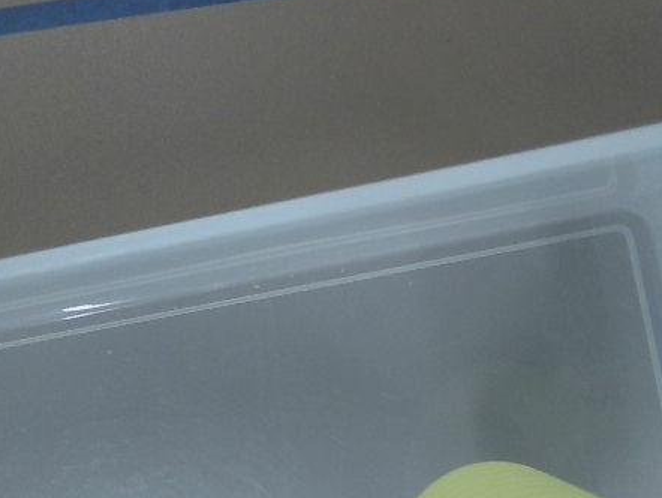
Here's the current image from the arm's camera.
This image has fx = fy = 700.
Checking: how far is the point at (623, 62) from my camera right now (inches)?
9.1 inches
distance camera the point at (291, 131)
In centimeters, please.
24.4 centimeters
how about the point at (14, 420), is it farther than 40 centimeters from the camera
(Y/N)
N
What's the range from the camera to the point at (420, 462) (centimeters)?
23.3 centimeters
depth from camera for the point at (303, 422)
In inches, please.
9.4 inches
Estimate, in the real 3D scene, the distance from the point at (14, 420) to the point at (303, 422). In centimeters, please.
10.5 centimeters
